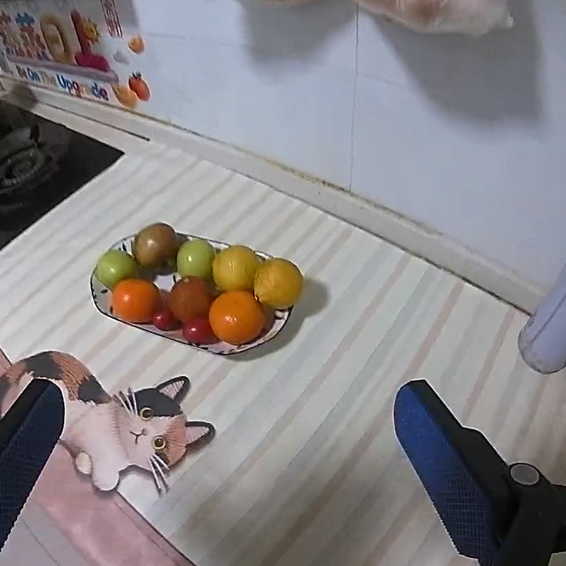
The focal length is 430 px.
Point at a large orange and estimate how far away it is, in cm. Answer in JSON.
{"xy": [236, 317], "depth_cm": 47.2}
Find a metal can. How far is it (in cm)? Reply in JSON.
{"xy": [554, 323], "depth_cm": 36.9}
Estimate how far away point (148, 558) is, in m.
0.353
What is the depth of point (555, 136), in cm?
32.4
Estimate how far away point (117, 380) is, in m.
0.498
